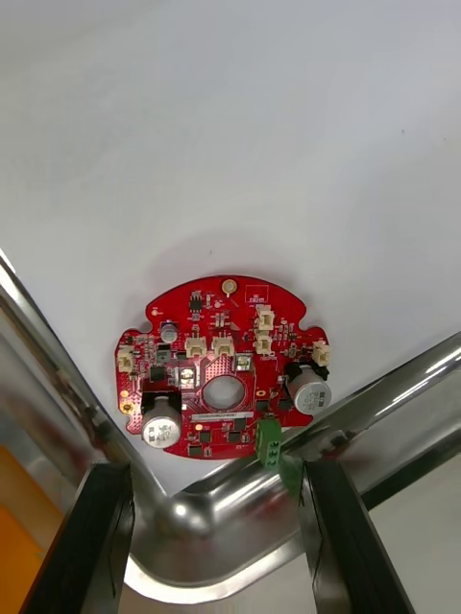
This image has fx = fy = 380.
* **longest extent of the small green terminal block at (269, 434):** 0.021 m.
* **the round red circuit board distance to camera:** 0.151 m.
* **the small green terminal block at (269, 434) / the round red circuit board at (197, 314) distance:** 0.063 m.
